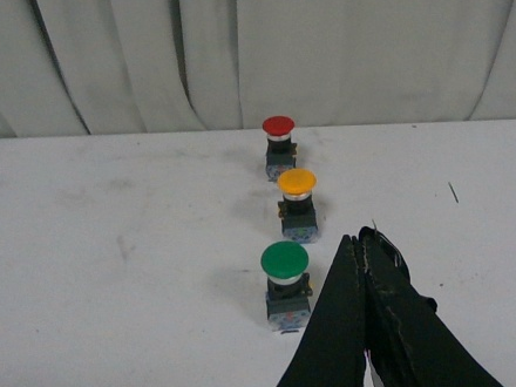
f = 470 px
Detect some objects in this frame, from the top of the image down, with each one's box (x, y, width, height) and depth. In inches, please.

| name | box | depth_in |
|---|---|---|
| red push button | [263, 116, 31, 21] | 21.6 |
| yellow push button | [277, 168, 40, 28] | 18.1 |
| green push button | [260, 240, 48, 39] | 14.6 |

